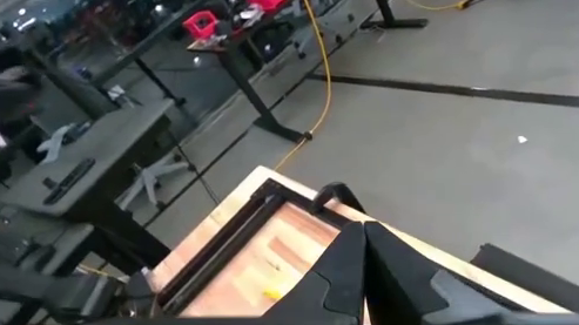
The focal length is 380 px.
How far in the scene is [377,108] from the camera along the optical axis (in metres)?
2.474

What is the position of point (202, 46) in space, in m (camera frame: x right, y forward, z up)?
(-0.545, 2.516, 0.741)

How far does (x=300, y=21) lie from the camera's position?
13.569ft

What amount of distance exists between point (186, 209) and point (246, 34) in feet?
4.286

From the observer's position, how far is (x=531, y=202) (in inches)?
55.38

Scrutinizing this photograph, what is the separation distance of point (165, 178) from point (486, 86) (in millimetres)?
2610

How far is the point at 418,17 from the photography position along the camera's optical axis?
3.116 meters

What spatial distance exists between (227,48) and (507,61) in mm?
1652

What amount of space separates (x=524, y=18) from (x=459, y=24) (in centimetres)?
46.8

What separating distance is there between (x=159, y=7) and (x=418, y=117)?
2.590m

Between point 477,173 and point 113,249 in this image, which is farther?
point 477,173

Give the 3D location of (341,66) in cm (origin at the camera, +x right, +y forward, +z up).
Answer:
(44.4, 321.1, 81.2)

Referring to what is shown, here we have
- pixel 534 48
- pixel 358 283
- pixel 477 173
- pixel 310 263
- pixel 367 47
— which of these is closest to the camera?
pixel 358 283

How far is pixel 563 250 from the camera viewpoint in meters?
1.214

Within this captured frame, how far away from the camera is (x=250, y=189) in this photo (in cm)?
85.8

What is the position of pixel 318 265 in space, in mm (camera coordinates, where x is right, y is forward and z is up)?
(6, 76, -21)

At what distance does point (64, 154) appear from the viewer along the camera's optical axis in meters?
1.395

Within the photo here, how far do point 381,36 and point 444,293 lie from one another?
344.4 cm

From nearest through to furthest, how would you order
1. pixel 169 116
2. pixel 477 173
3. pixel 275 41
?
pixel 169 116, pixel 477 173, pixel 275 41

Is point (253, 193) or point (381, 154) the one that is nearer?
point (253, 193)

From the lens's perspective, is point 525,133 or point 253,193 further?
point 525,133

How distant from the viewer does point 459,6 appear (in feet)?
9.430

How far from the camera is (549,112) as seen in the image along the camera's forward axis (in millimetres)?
1680
